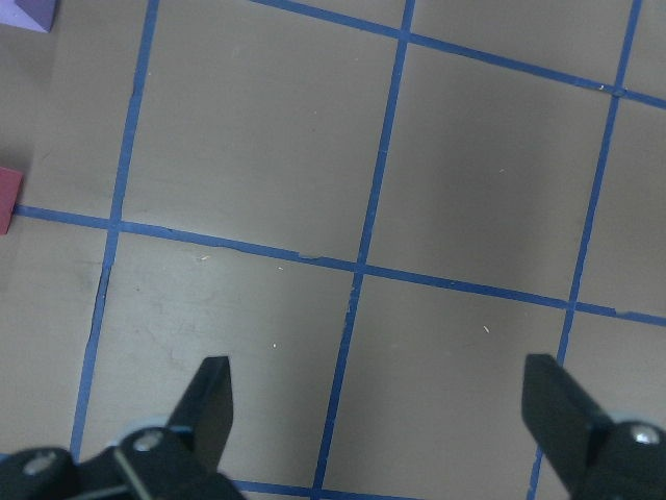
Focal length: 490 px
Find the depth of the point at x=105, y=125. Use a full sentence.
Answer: The z-distance from the camera to the point at x=105, y=125 is 448 millimetres.
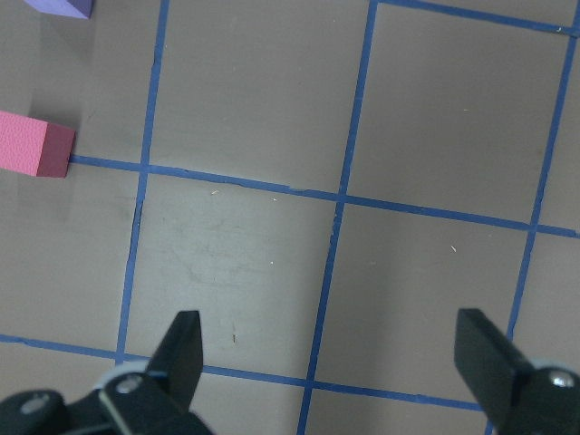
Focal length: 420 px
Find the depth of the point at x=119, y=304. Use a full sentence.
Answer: The z-distance from the camera to the point at x=119, y=304 is 518 millimetres.
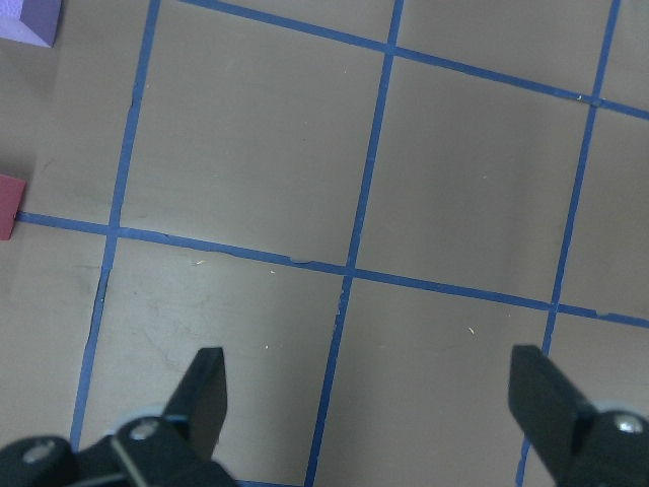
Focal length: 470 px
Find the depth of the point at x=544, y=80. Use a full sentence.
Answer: The z-distance from the camera to the point at x=544, y=80 is 521 millimetres.
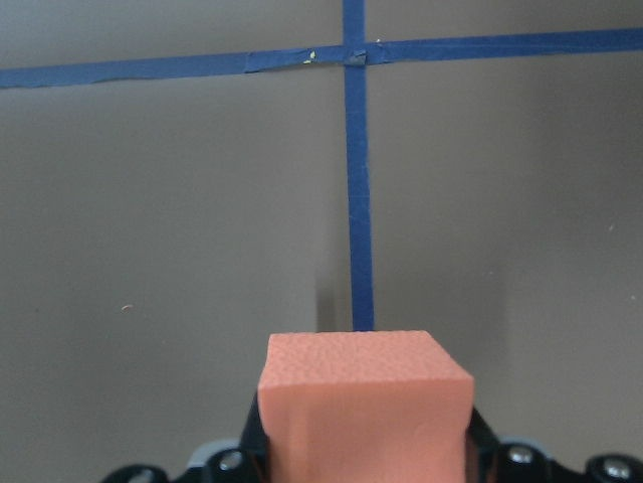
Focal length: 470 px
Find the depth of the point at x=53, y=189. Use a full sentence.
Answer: The z-distance from the camera to the point at x=53, y=189 is 220 millimetres.
